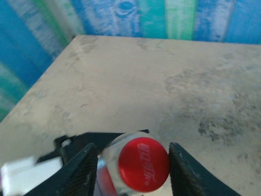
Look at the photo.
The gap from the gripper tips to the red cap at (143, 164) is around 0.5 in.
